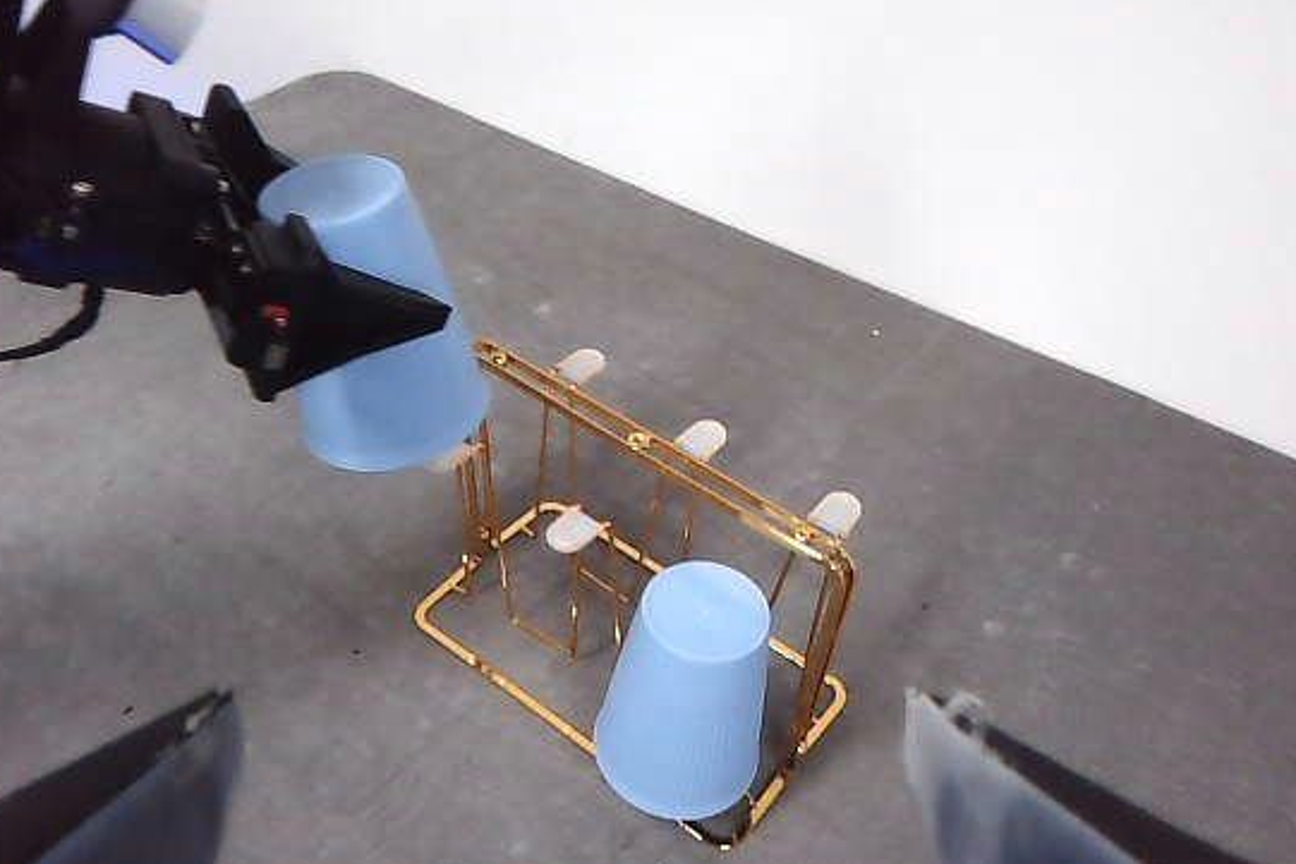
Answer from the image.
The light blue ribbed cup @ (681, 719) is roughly 6.9 centimeters across.
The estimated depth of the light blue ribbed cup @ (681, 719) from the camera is 46.8 centimeters.
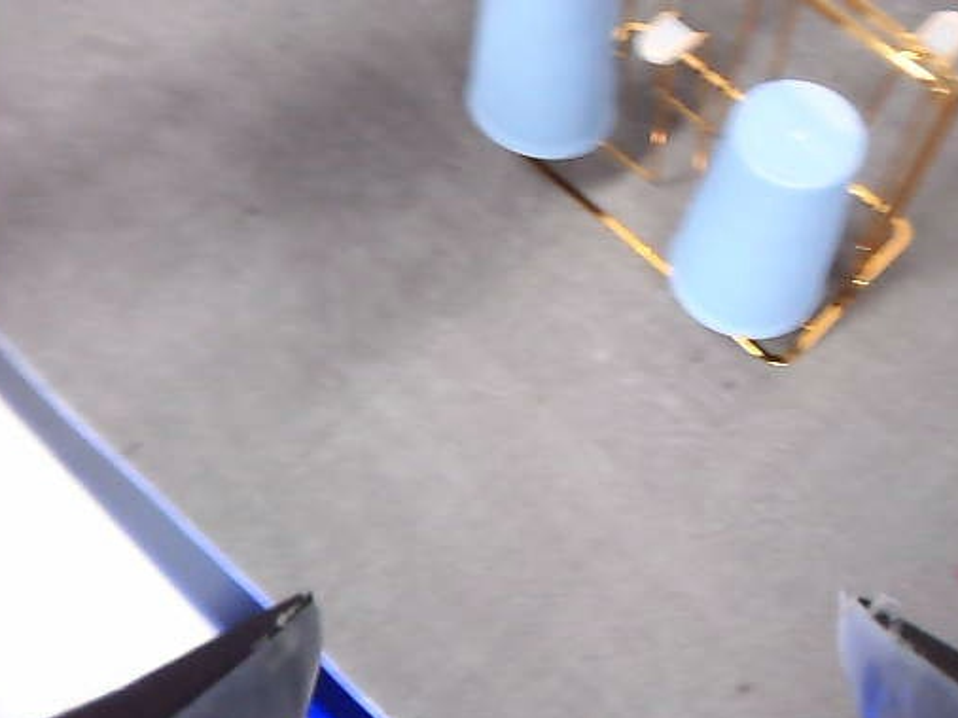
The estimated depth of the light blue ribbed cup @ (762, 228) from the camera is 37.4 centimeters.
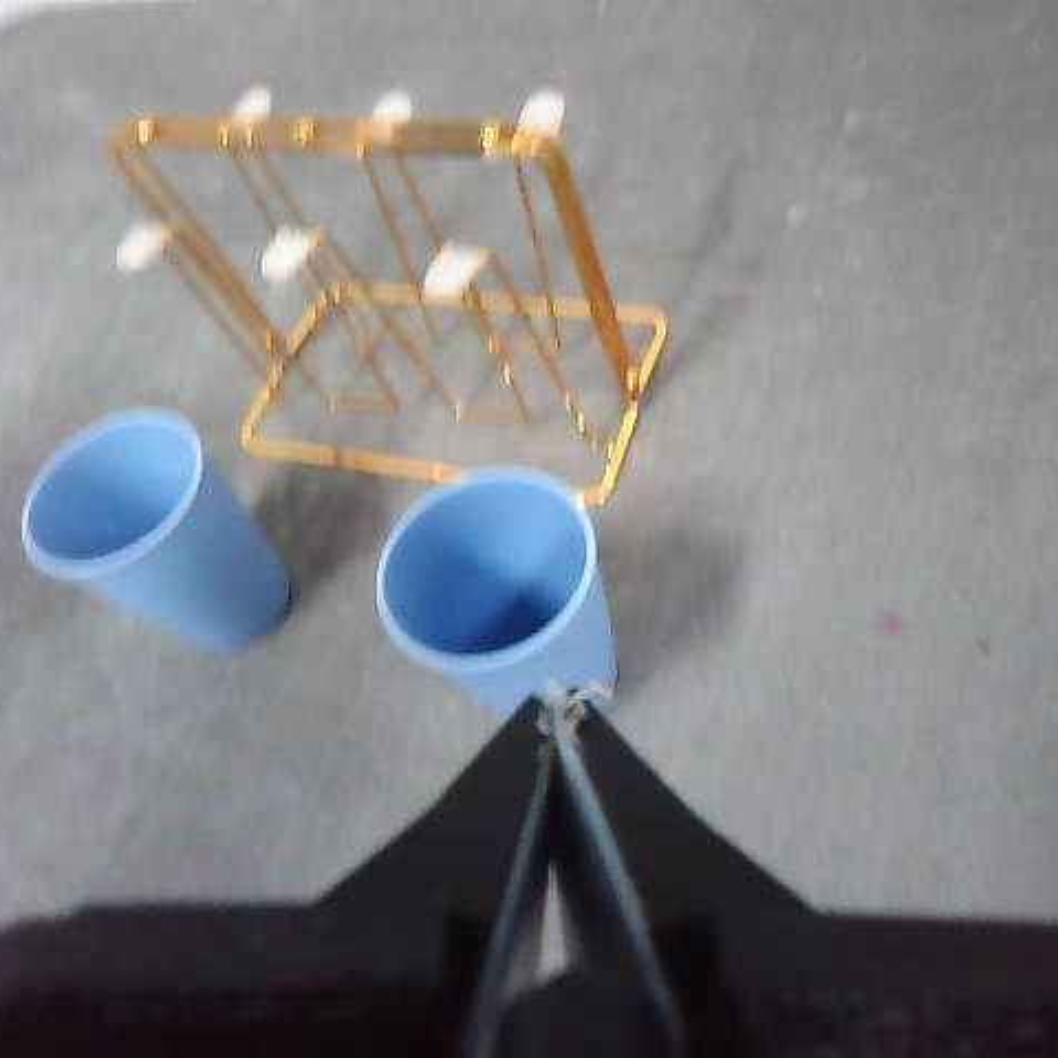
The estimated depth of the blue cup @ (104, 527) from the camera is 47.1 centimeters.
